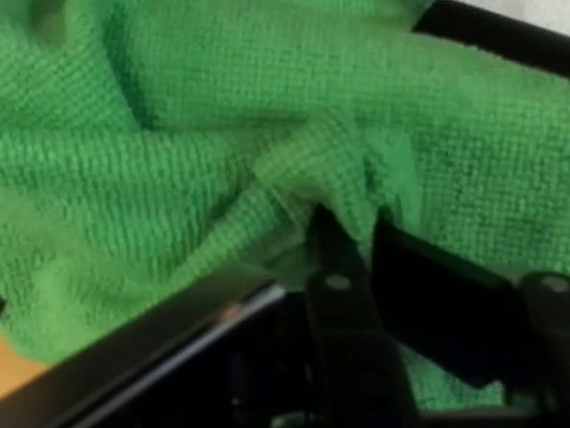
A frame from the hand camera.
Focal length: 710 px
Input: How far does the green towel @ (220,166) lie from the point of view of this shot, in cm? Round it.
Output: I'd say 15 centimetres.
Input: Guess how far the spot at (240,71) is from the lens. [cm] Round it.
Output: I'd estimate 15 centimetres.
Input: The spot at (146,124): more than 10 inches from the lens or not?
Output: no
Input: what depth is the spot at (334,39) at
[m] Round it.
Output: Its depth is about 0.16 metres.
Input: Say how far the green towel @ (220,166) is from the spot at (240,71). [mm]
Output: 23 millimetres or so.
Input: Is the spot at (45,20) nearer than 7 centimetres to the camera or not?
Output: no
